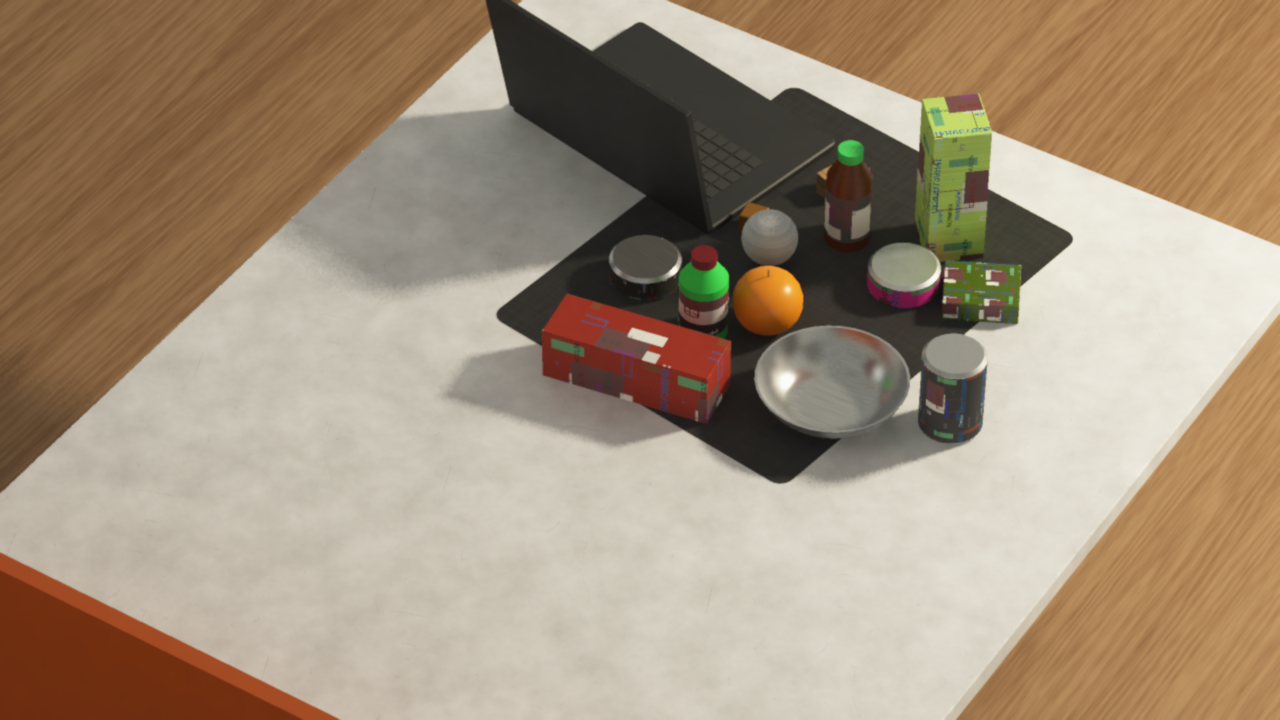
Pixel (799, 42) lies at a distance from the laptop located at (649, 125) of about 4.7 ft.
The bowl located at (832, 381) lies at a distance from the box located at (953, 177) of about 0.9 ft.
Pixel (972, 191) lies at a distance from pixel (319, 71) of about 5.4 ft.
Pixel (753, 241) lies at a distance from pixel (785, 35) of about 4.8 ft.
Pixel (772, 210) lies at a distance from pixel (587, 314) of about 0.9 ft.
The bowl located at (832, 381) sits 17.0 ft from the camera.
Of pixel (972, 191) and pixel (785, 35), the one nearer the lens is pixel (972, 191).
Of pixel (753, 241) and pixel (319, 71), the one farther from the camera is pixel (319, 71).
